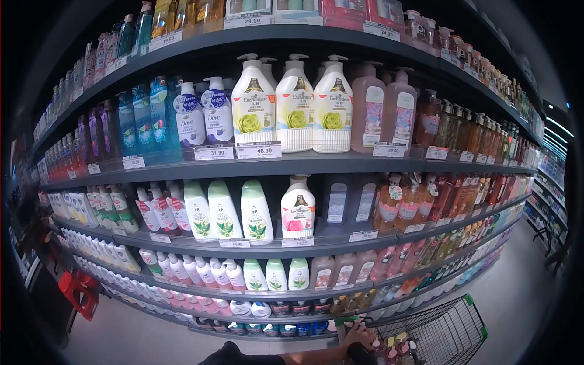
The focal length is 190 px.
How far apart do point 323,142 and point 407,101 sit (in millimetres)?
252

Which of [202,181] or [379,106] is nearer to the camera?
[379,106]

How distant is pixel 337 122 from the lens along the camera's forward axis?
16.42 inches

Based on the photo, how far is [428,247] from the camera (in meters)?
0.74

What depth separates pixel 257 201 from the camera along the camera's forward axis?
1.654 ft

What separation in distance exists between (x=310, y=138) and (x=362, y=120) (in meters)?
0.14

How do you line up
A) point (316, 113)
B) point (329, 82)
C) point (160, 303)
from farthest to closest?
point (160, 303) > point (316, 113) > point (329, 82)

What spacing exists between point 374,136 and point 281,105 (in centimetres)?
24.9

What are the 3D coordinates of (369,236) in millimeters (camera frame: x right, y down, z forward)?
(258, 173, 576)

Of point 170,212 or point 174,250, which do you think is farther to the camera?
point 174,250

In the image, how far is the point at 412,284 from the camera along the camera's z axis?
2.827ft

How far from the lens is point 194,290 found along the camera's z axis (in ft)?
2.37

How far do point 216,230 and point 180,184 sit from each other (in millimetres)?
195

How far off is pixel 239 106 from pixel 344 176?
38.0 centimetres

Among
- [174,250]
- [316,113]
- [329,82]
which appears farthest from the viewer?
[174,250]

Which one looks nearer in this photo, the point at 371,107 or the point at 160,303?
the point at 371,107

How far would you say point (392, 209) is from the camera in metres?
0.54

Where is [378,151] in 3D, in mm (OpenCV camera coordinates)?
(214, -83, 431)

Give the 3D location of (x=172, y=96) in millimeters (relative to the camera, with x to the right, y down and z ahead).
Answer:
(-309, -227, 368)

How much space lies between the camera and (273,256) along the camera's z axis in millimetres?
648

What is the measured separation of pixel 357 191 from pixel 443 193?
0.41 m

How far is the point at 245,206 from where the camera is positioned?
0.51 m

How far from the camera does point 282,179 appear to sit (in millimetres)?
511
